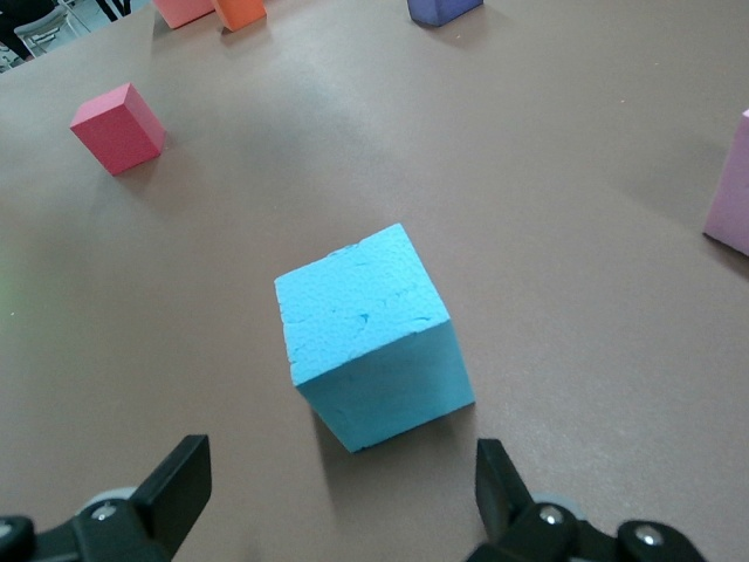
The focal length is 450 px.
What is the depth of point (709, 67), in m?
0.30
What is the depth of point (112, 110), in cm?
44.7
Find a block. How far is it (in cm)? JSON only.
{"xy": [372, 334], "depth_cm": 16.3}
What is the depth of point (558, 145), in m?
0.30
